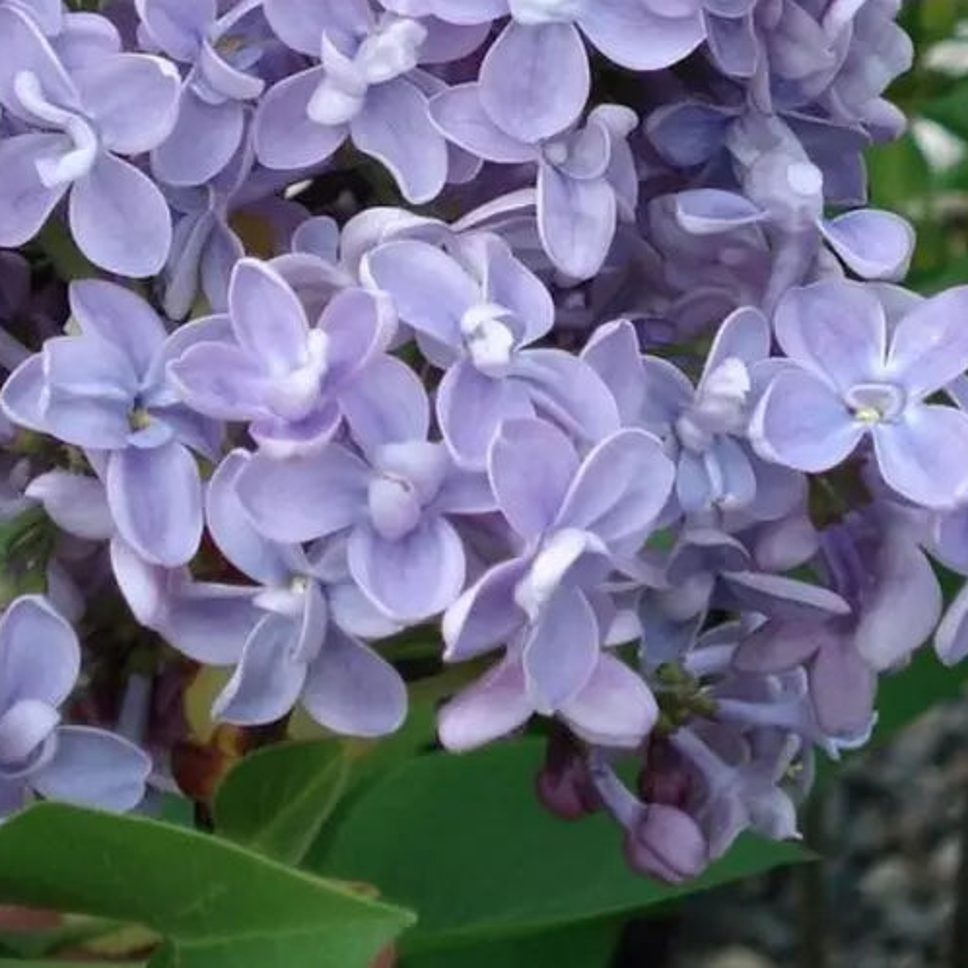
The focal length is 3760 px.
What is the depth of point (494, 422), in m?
0.24
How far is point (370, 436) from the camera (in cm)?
23.8
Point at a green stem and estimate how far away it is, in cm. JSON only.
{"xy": [2, 965], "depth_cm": 26.6}
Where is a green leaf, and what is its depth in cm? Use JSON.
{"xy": [494, 854], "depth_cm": 34.8}
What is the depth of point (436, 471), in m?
0.24
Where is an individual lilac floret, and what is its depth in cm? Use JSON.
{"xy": [558, 587], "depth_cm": 23.5}
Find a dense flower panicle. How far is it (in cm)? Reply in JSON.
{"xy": [203, 69], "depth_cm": 25.0}
